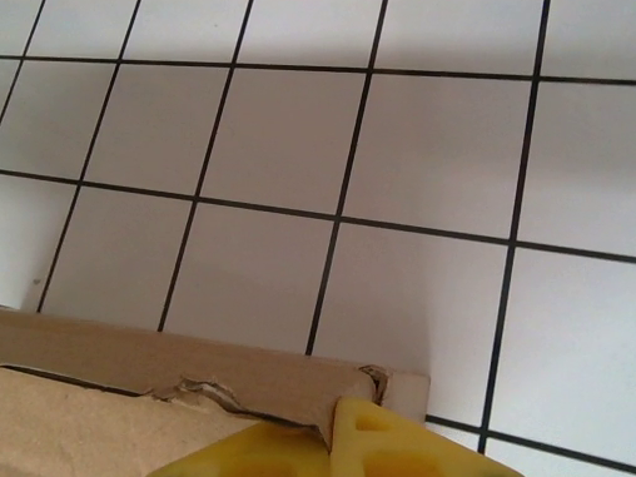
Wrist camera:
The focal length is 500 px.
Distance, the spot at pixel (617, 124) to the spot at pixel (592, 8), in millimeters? approx. 76 mm
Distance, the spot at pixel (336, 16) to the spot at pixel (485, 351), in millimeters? approx. 236 mm
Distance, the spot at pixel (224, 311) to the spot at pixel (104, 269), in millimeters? approx. 97 mm
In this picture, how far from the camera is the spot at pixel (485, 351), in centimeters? approx. 25.7 cm
